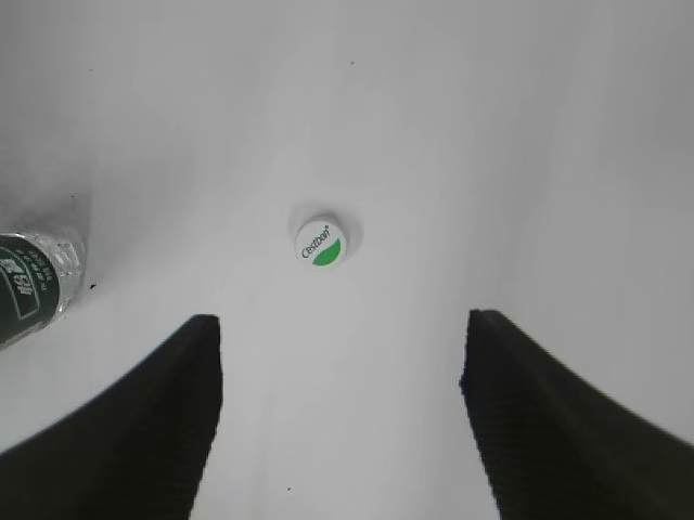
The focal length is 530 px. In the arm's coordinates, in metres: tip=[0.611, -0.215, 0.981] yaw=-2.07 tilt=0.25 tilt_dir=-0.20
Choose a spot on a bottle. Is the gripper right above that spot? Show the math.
Bottle: pixel (41, 264)
Where the gripper would land: (362, 220)
Gap right in the picture ≈ -0.173 m
Gap up in the picture ≈ -0.021 m
Picture right, in the arm's axes = (cos(yaw), sin(yaw)) = (cos(-2.07), sin(-2.07)) = (-0.479, -0.878)
Picture up, in the arm's axes = (-sin(yaw), cos(yaw)) = (0.878, -0.479)
Move = gap right × picture right + gap up × picture up = -0.173 × (-0.479, -0.878) + (-0.021) × (0.878, -0.479) = (0.064, 0.162) m
Goal = tip + move = (0.611, -0.215) + (0.064, 0.162) = (0.675, -0.053) m
Distance to move = √(0.064² + 0.162²) = 0.174 m
Lined up (within 0.02 m)? 0.174 ≥ 0.02, so no
